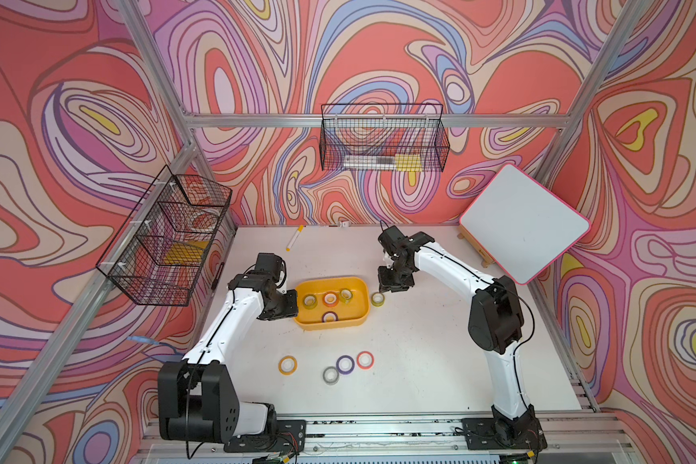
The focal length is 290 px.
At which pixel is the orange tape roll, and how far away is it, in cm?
(288, 365), 86.8 cm
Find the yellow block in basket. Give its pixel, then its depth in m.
(181, 253), 0.730 m
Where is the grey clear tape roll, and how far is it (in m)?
(330, 375), 0.845 m
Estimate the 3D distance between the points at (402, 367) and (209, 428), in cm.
56.6
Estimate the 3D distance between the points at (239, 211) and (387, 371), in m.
0.845
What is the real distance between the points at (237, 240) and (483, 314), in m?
1.008
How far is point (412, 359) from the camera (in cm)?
87.7
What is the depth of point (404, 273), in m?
0.788
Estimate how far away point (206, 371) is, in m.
0.417
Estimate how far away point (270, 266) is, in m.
0.682
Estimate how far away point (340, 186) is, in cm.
112.8
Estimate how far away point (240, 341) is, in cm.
51.6
